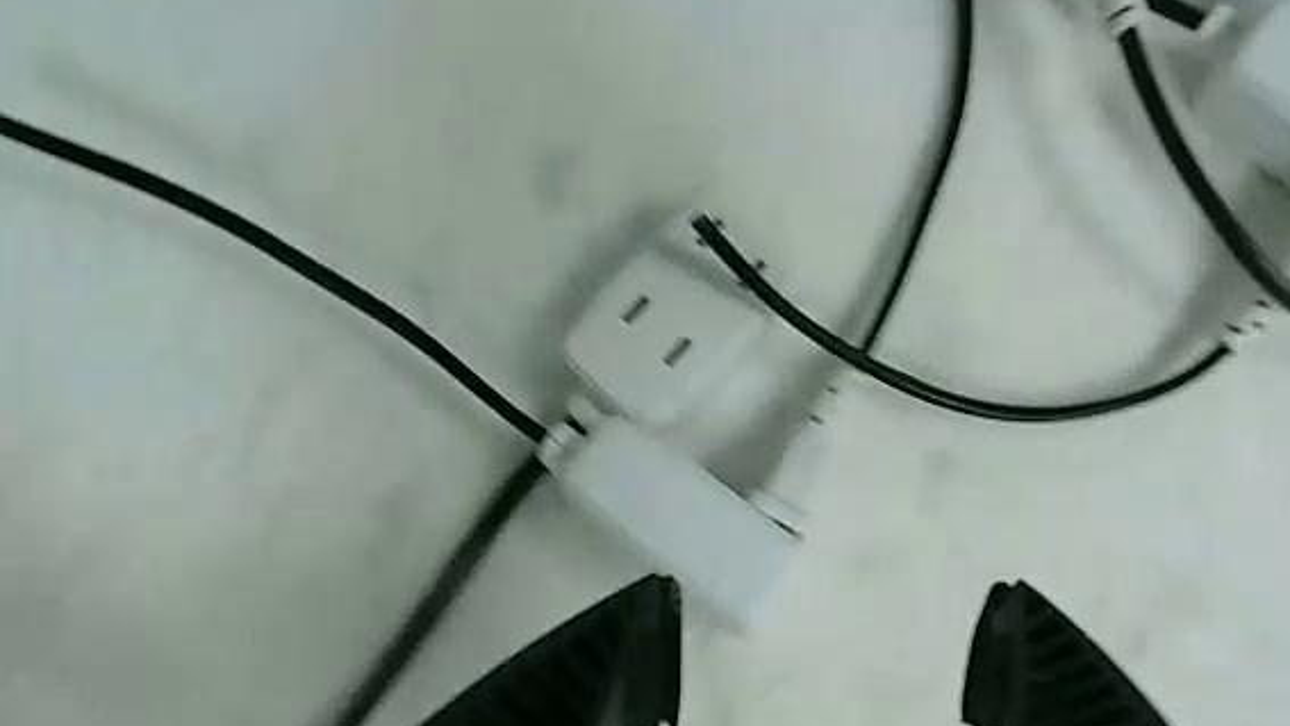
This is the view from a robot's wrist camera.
Exceeds 10 cm in width: the white plug at [670, 328]? Answer yes or no.
=> No
Find the depth of the white plug at [670, 328].
=> Roughly 24.2 cm
